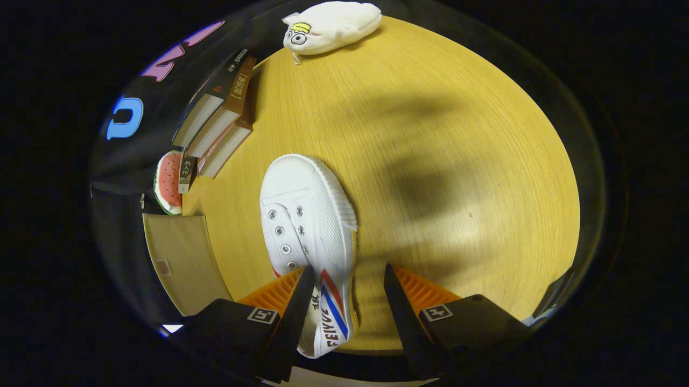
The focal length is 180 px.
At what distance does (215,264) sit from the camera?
0.313 m

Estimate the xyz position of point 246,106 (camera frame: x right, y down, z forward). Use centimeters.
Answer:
(-21.0, -22.0, 26.3)

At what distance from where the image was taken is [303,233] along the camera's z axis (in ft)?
0.500

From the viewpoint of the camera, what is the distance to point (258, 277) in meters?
0.243

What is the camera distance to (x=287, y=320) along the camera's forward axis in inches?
2.75

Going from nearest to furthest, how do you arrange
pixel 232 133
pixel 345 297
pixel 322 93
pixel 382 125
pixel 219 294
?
pixel 345 297 < pixel 382 125 < pixel 322 93 < pixel 232 133 < pixel 219 294

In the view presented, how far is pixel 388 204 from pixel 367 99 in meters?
0.140

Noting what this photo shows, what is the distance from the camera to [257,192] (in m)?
0.236

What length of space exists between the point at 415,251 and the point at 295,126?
0.739 ft

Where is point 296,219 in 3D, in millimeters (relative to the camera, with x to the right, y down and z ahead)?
(-49, 20, 156)

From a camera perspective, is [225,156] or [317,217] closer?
[317,217]

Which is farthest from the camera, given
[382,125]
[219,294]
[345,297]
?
[219,294]

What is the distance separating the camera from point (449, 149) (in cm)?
13.4

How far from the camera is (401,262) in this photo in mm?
150

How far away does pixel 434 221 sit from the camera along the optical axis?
13.9cm

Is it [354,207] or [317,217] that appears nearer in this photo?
[317,217]

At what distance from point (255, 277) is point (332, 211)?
0.760 ft

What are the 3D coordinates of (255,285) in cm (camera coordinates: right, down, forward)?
(-17.0, 17.6, 25.0)

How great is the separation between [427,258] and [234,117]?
1.128 feet

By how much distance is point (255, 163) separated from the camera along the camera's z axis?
9.54 inches

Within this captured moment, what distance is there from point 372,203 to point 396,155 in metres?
0.057

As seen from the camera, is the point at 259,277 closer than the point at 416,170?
No

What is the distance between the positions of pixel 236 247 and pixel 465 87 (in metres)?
0.439
